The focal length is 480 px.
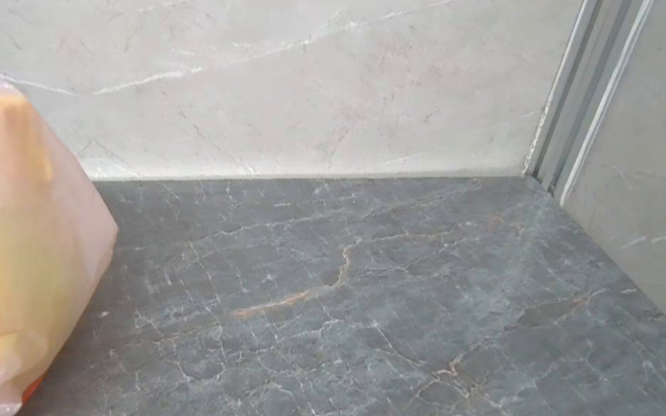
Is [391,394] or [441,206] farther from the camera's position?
[441,206]

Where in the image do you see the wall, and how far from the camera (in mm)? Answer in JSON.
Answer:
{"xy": [239, 1], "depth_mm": 395}

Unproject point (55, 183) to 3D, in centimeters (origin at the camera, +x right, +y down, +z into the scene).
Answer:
(-10.8, -0.8, 18.5)

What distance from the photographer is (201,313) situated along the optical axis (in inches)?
11.39

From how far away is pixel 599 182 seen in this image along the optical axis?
47.9 centimetres

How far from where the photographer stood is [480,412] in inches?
9.90

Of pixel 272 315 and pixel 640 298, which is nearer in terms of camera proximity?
pixel 272 315

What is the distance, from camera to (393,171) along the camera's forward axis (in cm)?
47.9

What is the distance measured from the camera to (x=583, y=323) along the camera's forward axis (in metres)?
0.318

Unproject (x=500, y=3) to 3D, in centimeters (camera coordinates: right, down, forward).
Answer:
(13.7, -15.3, 43.5)

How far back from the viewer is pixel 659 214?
419mm

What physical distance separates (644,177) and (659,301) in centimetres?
10.0

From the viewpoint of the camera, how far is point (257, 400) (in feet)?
0.791

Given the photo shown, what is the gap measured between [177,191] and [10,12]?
16.8 centimetres

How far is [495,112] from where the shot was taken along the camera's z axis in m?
0.479

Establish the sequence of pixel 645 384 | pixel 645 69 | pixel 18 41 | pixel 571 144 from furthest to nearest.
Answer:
pixel 571 144 → pixel 645 69 → pixel 18 41 → pixel 645 384

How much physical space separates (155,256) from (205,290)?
0.051 m

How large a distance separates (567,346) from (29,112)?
306 mm
